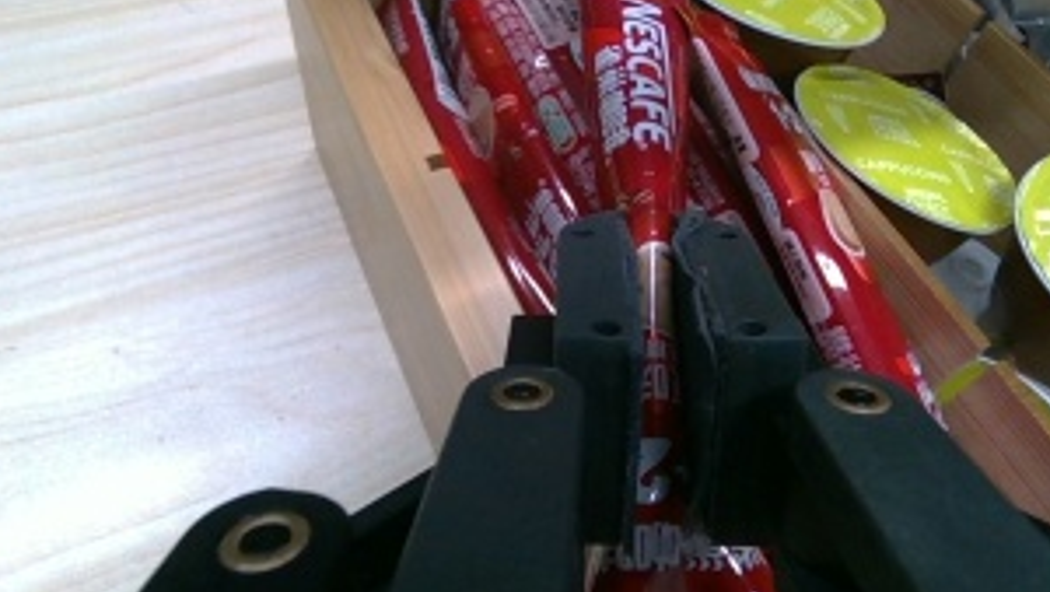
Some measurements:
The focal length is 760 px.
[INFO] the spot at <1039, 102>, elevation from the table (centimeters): 7
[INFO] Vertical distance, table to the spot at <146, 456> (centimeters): 0
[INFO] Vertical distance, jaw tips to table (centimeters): 8
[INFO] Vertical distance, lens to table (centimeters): 18
